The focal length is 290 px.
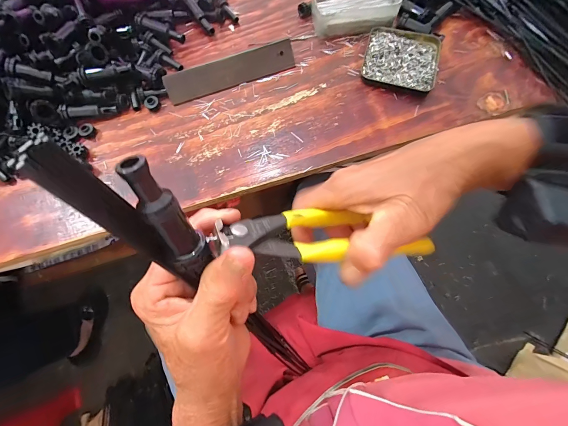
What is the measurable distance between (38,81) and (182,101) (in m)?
0.172

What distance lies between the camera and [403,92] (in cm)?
38.2

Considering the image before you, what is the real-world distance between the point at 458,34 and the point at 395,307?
1.300ft

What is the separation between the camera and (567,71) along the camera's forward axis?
0.366 m

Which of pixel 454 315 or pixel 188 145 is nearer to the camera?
pixel 188 145

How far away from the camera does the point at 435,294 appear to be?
1.026 meters

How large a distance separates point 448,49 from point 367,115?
0.149 metres

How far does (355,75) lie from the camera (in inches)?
15.52

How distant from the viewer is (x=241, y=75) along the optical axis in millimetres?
397

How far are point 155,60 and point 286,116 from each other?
0.198 meters

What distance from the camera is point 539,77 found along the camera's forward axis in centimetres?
37.5

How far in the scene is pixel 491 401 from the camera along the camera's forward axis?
192 mm

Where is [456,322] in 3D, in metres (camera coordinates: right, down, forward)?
(0.589, 0.375, 0.999)

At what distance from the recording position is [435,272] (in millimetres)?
1028

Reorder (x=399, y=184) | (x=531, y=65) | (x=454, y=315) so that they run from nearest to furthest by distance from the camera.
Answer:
(x=399, y=184), (x=531, y=65), (x=454, y=315)

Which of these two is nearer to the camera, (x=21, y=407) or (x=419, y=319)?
(x=419, y=319)

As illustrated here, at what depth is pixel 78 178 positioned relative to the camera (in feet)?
0.404

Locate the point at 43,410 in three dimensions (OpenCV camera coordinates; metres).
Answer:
(-0.662, 0.544, 0.804)

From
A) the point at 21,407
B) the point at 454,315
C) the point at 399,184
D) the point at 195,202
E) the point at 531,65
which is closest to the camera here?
the point at 399,184

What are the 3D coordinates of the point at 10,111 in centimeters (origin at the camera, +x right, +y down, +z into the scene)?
(-33.7, -12.5, 36.0)

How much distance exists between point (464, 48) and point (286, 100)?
26.2 cm

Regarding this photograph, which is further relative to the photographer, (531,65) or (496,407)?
(531,65)

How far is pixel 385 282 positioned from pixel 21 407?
99.2cm
